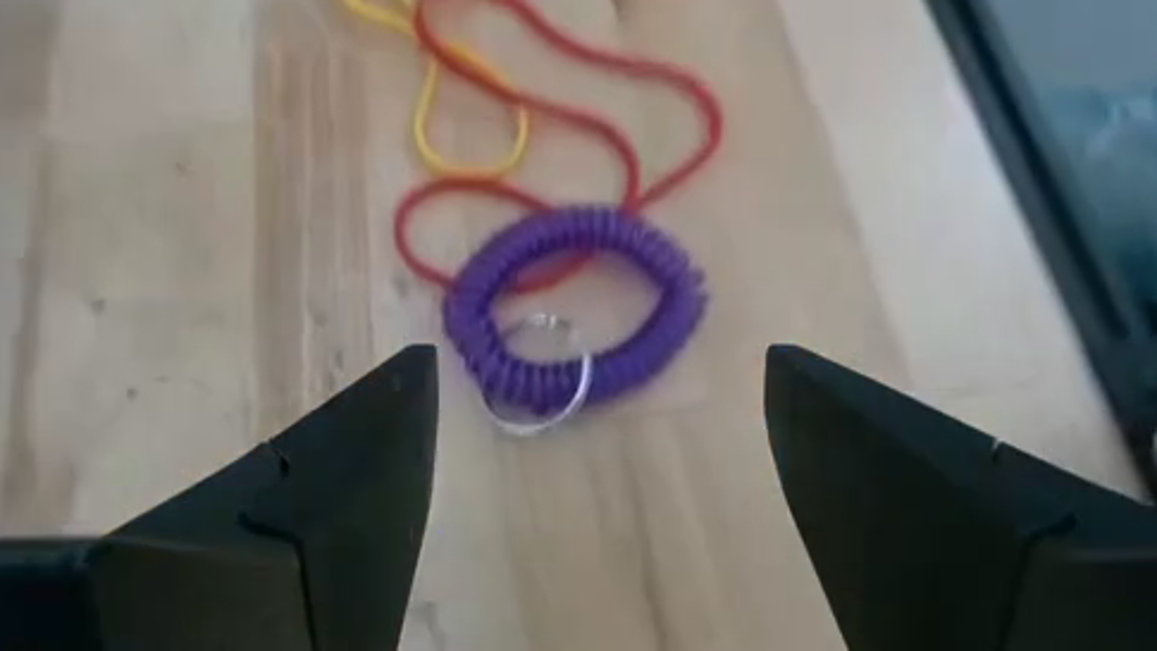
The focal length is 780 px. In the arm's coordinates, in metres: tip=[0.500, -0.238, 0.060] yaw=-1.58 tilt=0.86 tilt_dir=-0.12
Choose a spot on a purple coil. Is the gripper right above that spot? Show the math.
Purple coil: at (523, 382)
Where the gripper would land: (543, 459)
Error right in the image: about -0.005 m
Error up in the image: about 0.012 m
Image right, in the arm's axes = (cos(yaw), sin(yaw)) = (cos(-1.58), sin(-1.58)) = (-0.009, -1.000)
Image up, in the arm's axes = (-sin(yaw), cos(yaw)) = (1.000, -0.009)
Move = error right * image right + error up * image up = -0.005 * (-0.009, -1.000) + 0.012 * (1.000, -0.009) = (0.012, 0.005) m
New position = tip + move = (0.500, -0.238) + (0.012, 0.005) = (0.512, -0.233) m
Length of the move = sqrt(0.012^2 + 0.005^2) = 0.013 m
Lined up (within 0.02 m)? 0.013 < 0.02, so yes
